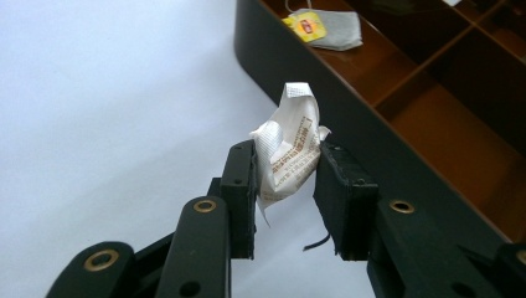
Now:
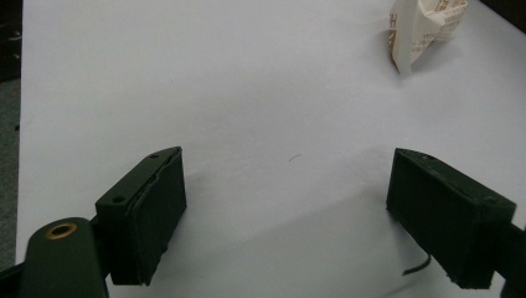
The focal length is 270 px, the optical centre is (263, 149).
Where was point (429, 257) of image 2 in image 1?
on the gripper
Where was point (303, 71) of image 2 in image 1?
[120, 213]
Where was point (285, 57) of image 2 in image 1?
[104, 201]
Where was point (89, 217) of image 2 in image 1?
on the gripper
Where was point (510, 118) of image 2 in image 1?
[286, 224]
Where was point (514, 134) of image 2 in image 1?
[287, 238]
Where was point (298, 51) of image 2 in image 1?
[116, 191]
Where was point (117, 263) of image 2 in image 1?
on the gripper
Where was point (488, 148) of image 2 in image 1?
[267, 256]
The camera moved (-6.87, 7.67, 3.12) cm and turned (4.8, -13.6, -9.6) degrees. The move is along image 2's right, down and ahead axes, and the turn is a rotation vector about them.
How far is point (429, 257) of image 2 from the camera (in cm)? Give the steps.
Match in image 1: it moves with the camera, so can't triangulate
Estimated depth ≈ 9.3 cm
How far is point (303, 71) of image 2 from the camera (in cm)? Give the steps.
Match in image 1: (120, 213)
Lens distortion: small
Corrected for the turn = (120, 213) rotated by (-4.8, 13.6, 9.6) degrees = (183, 212)
Parallax in y = 212 - 71 = 141 px
Pixels from centre = 212 - 149 = 63 px
Depth = (focal length · move down - pixels from centre · move ahead) / parallax = (270 · 7.67 - 63 · 3.12) / 141 = (2070.9 - 196.56) / 141 = 1874.34 / 141 = 13.3 cm
